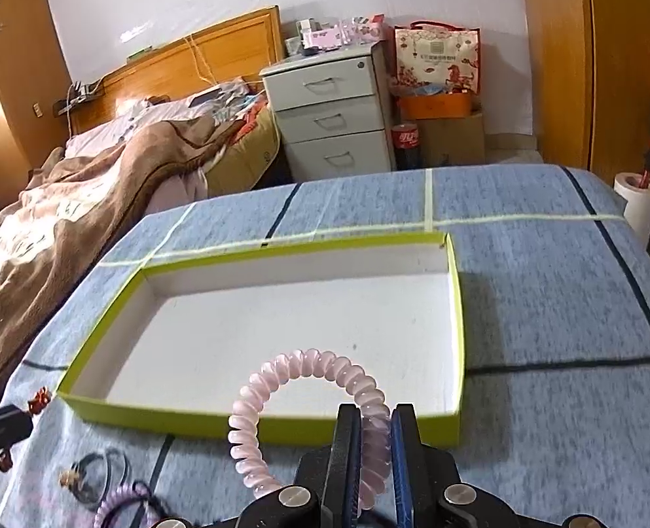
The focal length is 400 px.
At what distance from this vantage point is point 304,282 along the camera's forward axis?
31.7cm

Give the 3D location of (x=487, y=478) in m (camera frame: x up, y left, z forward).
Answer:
(-0.099, -0.075, 0.157)

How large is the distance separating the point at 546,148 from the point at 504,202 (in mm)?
1278

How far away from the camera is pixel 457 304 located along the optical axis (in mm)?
216

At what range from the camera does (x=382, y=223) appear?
1.195 ft

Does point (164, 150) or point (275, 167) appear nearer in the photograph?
point (164, 150)

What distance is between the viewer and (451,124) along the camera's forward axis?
1499 mm

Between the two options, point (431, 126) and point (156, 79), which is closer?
point (431, 126)

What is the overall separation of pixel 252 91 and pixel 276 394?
5.426 feet

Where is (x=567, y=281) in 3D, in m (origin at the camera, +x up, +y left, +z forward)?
(-0.008, -0.169, 0.247)

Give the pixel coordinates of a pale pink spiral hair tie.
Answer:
(301,369)

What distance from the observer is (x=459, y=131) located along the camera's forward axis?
1.510 m

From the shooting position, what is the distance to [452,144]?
1546 mm

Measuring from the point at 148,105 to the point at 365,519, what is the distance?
2.065 m

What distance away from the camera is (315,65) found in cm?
124.8

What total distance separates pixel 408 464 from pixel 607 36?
1.069 metres

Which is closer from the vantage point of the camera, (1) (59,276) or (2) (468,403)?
(2) (468,403)

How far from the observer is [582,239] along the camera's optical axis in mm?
279

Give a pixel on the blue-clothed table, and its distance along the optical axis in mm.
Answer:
[570,401], 174 mm
